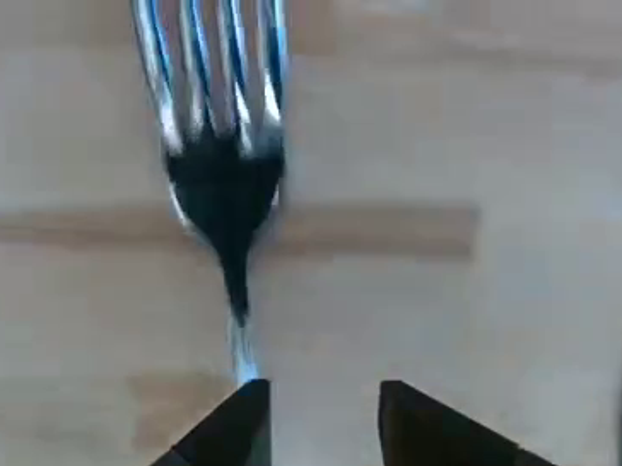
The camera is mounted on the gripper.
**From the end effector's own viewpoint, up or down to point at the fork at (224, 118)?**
Up

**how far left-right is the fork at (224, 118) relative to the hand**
0.02 metres left

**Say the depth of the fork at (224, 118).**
0.11 metres

